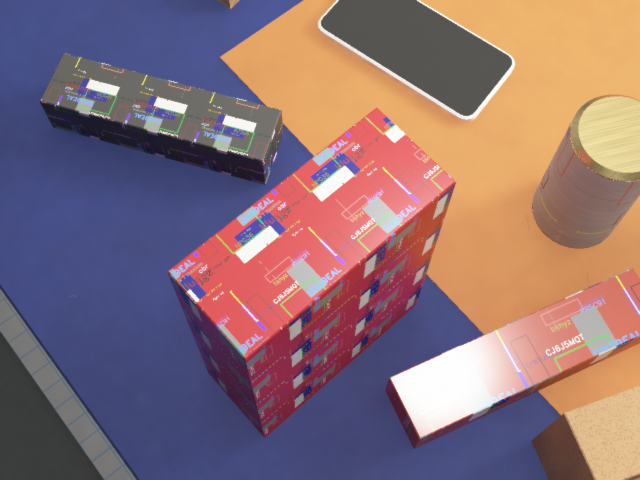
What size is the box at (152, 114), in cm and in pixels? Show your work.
True span ≈ 18.6 cm
Edge pixels: (47, 86), (278, 148)
Apparent span = √((278 - 47)² + (148 - 86)²) = 239 px
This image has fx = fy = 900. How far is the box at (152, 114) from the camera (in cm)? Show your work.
Depth = focal length × true span / apparent span = 900 × 18.6 / 239 = 70.0 cm
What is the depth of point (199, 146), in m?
0.685
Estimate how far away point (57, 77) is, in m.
0.704
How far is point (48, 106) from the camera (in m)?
0.699
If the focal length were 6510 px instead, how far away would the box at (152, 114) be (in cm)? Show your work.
Depth = focal length × true span / apparent span = 6510 × 18.6 / 239 = 506.6 cm
